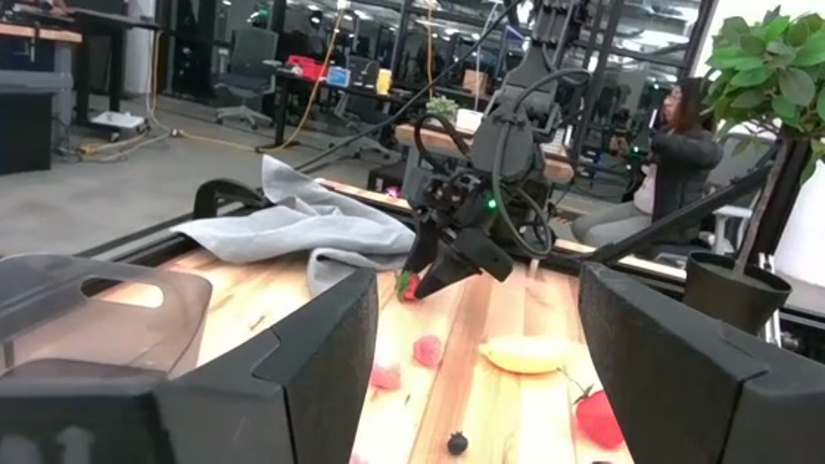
Is the dark berry at (458, 442)'s center x pixel coordinate less than the red strawberry at (595, 420)'s?
1) yes 2) no
1) yes
To narrow the gap between the red strawberry at (595, 420) and the dark berry at (458, 442) by nudging only the dark berry at (458, 442), which side of the dark berry at (458, 442) do you touch, left or right, in the camera's view?
1) right 2) left
2) left
